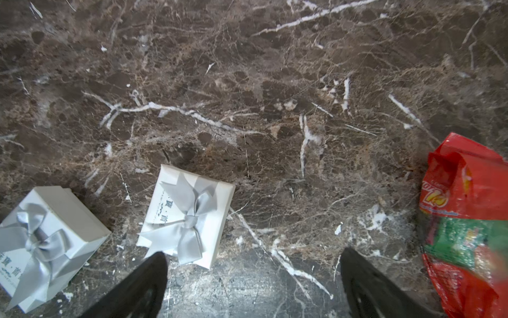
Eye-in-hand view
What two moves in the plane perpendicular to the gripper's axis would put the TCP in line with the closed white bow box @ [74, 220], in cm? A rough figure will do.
Left: 18 cm; down: 4 cm.
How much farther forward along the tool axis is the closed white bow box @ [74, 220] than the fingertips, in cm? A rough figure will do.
7 cm.
